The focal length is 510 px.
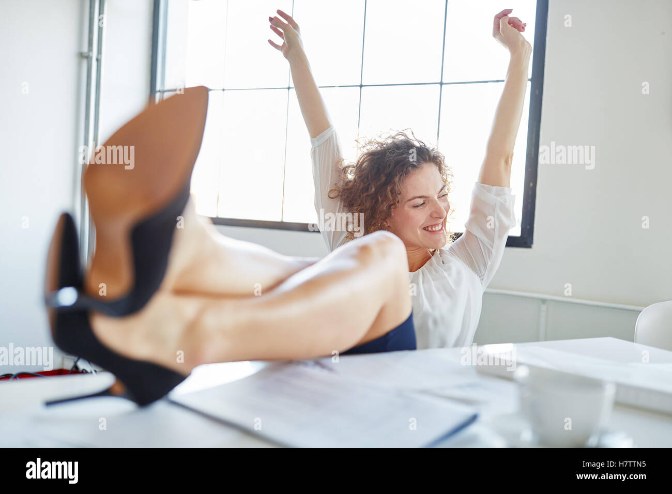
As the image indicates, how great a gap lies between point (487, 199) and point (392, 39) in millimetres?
1568

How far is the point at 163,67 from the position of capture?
3238 mm

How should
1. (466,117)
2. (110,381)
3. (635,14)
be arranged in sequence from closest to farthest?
(110,381) < (635,14) < (466,117)

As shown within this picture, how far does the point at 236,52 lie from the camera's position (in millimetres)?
3043

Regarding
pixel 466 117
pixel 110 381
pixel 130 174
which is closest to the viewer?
pixel 130 174

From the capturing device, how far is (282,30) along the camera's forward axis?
59.1 inches

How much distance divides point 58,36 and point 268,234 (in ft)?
5.00

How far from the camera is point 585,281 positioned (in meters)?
2.02

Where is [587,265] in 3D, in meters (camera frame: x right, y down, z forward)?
(0.99, 0.07, 2.01)

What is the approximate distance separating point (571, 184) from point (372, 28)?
4.14 feet

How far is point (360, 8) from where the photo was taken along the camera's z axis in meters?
2.61

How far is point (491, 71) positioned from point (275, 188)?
1.31 m

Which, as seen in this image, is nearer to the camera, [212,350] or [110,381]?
[212,350]

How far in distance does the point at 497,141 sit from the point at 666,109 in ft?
3.37

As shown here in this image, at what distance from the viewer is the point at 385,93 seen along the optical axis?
8.43 ft

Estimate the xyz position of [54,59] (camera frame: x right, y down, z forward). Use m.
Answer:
(-1.49, -0.99, 2.71)

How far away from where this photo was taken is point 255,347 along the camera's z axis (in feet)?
1.63

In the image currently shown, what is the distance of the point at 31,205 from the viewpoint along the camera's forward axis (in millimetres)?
2676

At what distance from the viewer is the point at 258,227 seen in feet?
9.41

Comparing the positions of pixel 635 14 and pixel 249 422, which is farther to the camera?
pixel 635 14

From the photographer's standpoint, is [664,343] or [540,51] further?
[540,51]

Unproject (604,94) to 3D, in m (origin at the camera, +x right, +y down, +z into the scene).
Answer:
(1.04, -0.59, 1.97)

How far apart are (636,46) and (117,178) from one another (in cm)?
208
